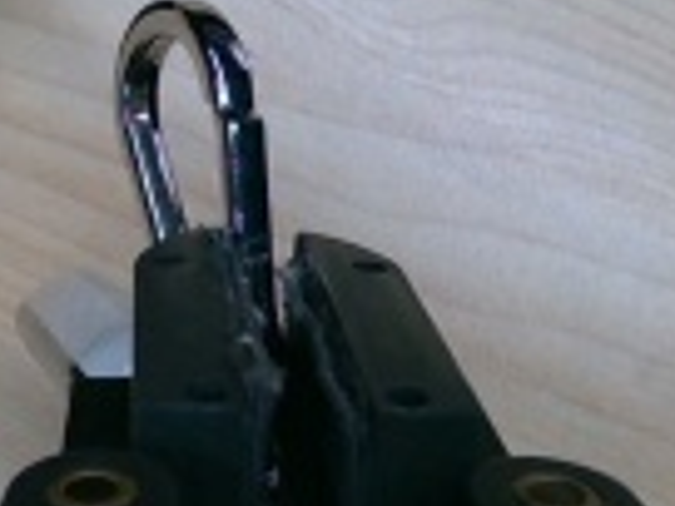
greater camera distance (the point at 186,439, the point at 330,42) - the point at 330,42
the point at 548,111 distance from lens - 233 millimetres
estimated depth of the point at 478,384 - 224 millimetres
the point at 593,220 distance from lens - 233 millimetres
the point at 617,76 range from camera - 237 millimetres
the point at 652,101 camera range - 238 millimetres
